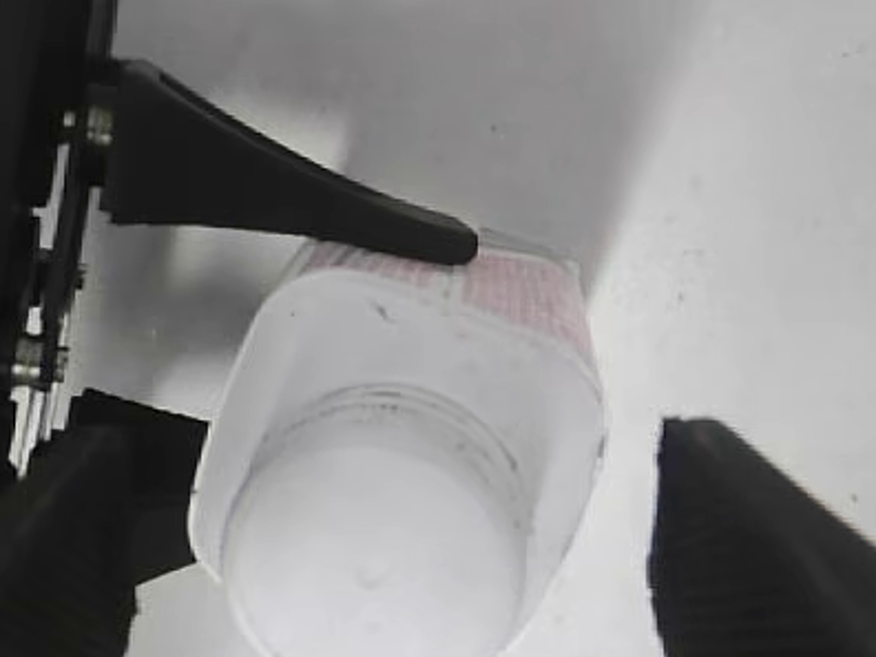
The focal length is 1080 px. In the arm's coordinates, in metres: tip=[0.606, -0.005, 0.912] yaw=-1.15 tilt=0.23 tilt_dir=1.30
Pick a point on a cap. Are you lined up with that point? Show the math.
Cap: at (381, 547)
Going straight down, the gripper lands at: (412, 453)
Error right in the picture ≈ -0.003 m
Error up in the picture ≈ -0.011 m
Picture right, in the arm's axes = (cos(yaw), sin(yaw)) = (cos(-1.15), sin(-1.15)) = (0.408, -0.913)
Picture up, in the arm's axes = (-sin(yaw), cos(yaw)) = (0.913, 0.408)
Move = error right × picture right + error up × picture up = -0.003 × (0.408, -0.913) + (-0.011) × (0.913, 0.408) = (-0.011, -0.002) m
Goal = tip + move = (0.606, -0.005) + (-0.011, -0.002) = (0.595, -0.007) m
Length of the move = √((-0.011)² + (-0.002)²) = 0.011 m
Lined up (within 0.02 m)? 0.011 < 0.02, so yes
